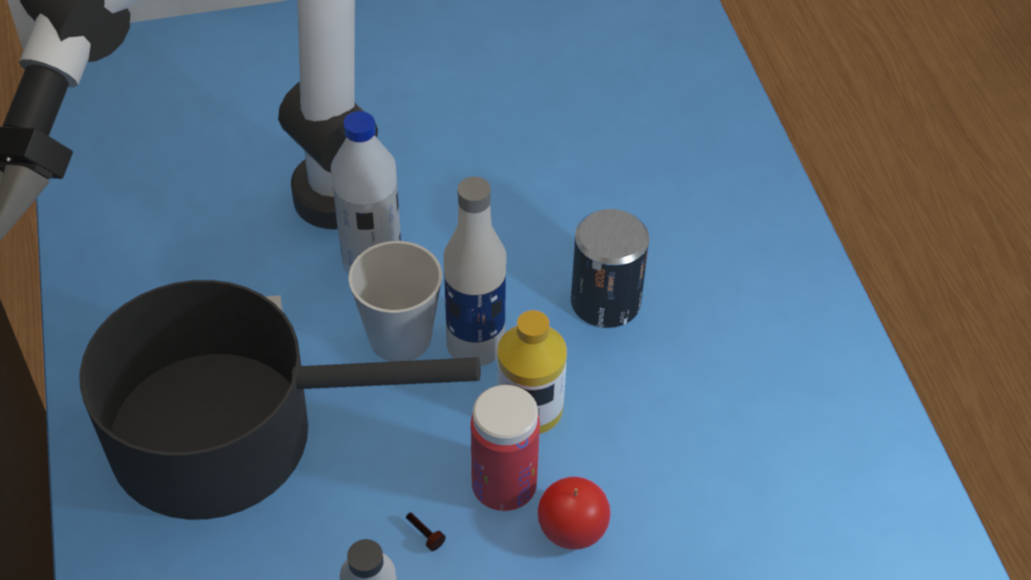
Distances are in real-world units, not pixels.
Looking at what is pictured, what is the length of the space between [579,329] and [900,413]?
0.33 m

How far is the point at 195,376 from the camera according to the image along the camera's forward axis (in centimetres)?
148.6

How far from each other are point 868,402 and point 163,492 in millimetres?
690

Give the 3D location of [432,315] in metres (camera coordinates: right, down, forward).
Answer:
(-0.082, 0.025, 1.469)

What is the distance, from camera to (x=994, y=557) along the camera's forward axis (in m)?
1.37

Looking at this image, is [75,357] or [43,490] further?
[43,490]

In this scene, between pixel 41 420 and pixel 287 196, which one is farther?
pixel 41 420

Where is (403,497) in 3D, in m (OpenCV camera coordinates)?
(-0.106, 0.197, 1.405)

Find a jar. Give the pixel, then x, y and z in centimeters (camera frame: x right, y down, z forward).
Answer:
(504, 447), at (-1.0, 13.9, 131.2)

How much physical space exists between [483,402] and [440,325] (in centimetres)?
22.9

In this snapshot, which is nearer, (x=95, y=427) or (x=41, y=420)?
(x=95, y=427)

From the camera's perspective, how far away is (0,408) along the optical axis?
2.03m

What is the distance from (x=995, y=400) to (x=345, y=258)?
1.48 metres

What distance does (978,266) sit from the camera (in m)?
2.81

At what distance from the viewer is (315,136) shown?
1.52 m

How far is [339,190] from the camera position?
147.6 centimetres

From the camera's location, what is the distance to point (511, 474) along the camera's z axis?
1341 mm

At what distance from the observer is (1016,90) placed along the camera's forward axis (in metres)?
3.12
